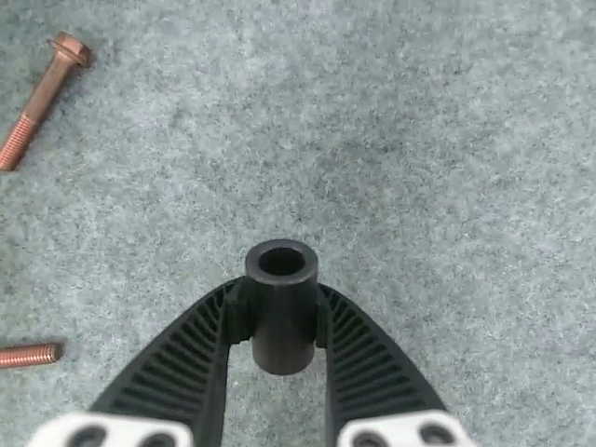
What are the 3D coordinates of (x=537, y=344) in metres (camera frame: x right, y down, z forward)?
(0.116, 0.061, 0.213)

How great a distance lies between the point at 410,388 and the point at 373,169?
0.478 ft

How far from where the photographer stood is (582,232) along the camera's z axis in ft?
0.712

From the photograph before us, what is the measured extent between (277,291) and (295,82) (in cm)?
14.5

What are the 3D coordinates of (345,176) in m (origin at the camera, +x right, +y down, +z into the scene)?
(0.020, -0.025, 0.218)

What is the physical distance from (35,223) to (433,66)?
22.1 centimetres

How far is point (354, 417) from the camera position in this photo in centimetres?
8.1

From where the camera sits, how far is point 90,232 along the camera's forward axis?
0.705 feet

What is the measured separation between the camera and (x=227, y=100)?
0.723 ft

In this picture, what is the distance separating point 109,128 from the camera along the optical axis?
21.9cm

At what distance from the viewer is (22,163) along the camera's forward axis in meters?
0.217

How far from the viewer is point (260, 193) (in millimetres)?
217

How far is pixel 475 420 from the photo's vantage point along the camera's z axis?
0.687ft

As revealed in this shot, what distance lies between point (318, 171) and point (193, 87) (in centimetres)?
7.9
